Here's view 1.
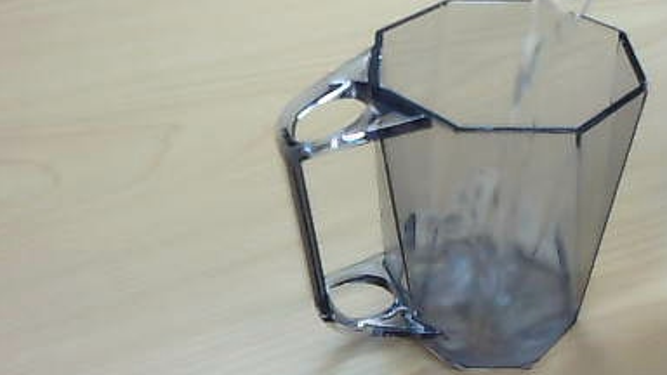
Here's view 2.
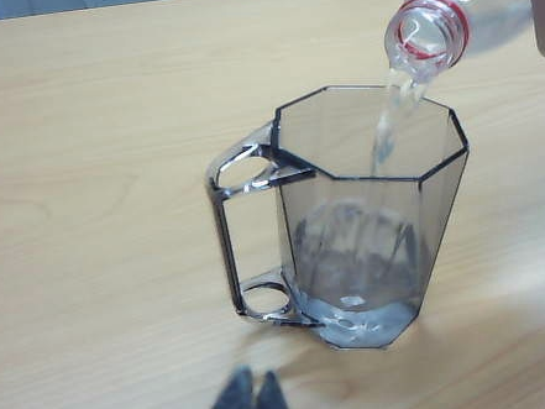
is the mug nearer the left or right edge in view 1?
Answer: right
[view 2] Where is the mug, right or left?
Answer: right
